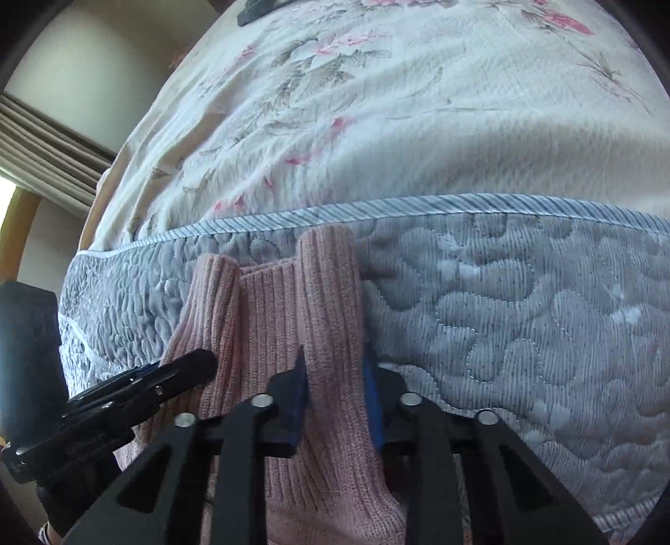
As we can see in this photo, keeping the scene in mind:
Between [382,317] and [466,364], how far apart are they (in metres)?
0.046

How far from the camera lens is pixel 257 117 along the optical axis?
0.703ft

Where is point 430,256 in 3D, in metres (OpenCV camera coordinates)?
(0.045, -0.014, 0.115)

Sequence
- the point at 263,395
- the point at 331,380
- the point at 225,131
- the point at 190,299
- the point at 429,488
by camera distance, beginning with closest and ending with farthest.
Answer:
the point at 429,488 → the point at 263,395 → the point at 331,380 → the point at 190,299 → the point at 225,131

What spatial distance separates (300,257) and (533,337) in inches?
4.48

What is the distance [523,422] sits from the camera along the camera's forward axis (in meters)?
0.074

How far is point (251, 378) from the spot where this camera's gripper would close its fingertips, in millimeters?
50

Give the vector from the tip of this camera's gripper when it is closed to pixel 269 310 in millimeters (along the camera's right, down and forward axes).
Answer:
(-39, -22, 12)

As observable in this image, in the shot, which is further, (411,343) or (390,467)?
(411,343)

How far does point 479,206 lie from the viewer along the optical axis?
105 millimetres

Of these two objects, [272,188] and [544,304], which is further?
[272,188]

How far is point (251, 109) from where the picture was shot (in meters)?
0.226

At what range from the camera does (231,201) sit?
0.546ft

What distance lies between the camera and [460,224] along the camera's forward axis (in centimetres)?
10.9

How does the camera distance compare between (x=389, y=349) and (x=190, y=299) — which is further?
(x=190, y=299)

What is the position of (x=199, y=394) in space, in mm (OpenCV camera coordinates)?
(-77, 62, 122)

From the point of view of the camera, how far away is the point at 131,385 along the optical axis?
0.093 metres

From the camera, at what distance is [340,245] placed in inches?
4.71

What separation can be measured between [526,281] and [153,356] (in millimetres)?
285

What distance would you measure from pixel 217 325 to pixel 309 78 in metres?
0.248

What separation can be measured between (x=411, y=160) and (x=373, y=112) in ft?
0.163

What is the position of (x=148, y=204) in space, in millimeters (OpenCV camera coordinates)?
(-235, -102, 248)

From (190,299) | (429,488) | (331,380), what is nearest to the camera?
(429,488)

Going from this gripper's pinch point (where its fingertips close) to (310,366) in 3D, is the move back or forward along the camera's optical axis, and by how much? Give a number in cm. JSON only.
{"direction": "back", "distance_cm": 2.3}

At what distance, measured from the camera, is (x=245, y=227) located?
0.163 metres

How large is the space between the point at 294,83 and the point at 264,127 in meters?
0.090

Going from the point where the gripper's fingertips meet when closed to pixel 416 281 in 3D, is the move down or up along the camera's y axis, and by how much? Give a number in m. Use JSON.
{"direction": "up", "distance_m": 0.038}
